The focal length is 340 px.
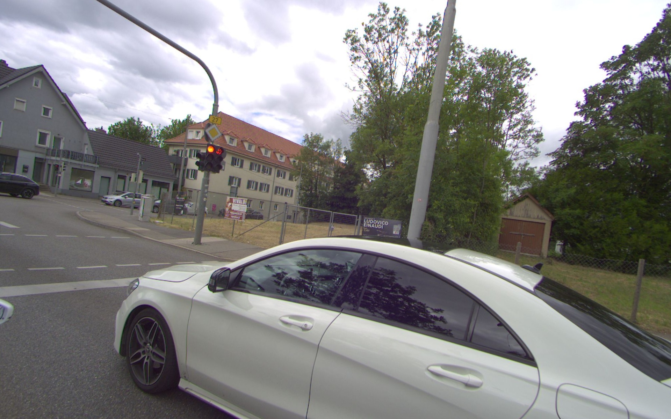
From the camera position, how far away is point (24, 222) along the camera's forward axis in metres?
11.6

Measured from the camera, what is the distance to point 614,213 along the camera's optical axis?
63.9ft

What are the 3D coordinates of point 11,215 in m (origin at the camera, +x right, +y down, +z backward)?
(-12.33, -0.12, -13.05)

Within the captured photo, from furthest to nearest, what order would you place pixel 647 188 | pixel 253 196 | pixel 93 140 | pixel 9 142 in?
pixel 253 196, pixel 93 140, pixel 9 142, pixel 647 188

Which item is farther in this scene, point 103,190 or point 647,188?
point 103,190

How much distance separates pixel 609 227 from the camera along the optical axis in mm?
19406

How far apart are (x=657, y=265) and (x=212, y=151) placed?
4748 centimetres

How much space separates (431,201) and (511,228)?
14.2m

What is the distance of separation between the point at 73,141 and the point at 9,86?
683cm

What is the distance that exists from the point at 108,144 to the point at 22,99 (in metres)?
7.91

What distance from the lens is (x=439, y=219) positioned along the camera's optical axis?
9.72 m

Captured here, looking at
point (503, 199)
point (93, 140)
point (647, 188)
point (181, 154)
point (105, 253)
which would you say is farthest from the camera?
point (181, 154)

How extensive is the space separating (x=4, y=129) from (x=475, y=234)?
43.1 metres

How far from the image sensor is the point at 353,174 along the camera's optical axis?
4713 cm

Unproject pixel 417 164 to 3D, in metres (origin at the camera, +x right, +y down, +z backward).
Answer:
(2.39, -1.54, -10.25)

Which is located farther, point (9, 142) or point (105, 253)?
point (9, 142)

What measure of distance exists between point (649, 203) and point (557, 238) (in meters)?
5.89

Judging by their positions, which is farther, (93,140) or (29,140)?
(93,140)

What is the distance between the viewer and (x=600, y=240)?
64.4ft

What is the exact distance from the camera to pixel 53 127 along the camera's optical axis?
36.2 meters

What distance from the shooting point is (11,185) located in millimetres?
23333

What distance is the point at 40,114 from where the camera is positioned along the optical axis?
115ft

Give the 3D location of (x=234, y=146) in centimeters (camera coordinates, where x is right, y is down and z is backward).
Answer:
(-1559, -1064, -5247)
